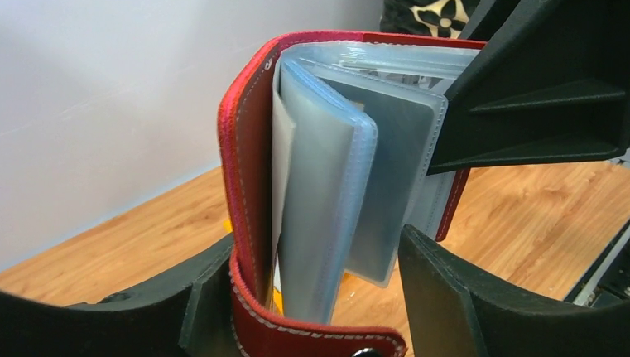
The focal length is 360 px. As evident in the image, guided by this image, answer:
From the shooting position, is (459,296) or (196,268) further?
(196,268)

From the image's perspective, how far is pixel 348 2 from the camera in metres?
0.93

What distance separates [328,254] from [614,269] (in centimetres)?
60.5

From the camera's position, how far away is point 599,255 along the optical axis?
1.728 ft

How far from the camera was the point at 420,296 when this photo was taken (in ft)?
0.34

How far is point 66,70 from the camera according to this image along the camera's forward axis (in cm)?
63.8

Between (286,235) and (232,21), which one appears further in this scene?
(232,21)

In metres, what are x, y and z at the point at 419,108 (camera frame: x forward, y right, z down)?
(0.110, 0.033, -0.022)

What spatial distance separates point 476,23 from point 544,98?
0.04 m

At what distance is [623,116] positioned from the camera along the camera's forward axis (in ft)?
0.38

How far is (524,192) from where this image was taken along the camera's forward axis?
0.66 metres

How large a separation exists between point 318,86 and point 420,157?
4.2 cm

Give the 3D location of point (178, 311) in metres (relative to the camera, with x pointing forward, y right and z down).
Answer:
(0.069, -0.026, 0.025)

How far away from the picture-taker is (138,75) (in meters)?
0.71

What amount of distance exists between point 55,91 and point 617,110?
0.77 metres

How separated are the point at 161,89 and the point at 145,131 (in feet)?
0.31

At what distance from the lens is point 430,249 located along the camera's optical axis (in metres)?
0.11

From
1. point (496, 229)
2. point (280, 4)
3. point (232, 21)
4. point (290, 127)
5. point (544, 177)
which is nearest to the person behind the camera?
point (290, 127)

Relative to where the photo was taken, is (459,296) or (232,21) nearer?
(459,296)

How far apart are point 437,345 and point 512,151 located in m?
0.09

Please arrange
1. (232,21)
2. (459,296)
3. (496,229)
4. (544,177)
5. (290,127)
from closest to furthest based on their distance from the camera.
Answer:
(459,296), (290,127), (496,229), (544,177), (232,21)

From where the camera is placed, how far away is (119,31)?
26.04 inches

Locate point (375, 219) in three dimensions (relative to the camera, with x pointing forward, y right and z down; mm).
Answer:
(131, 22, 15)
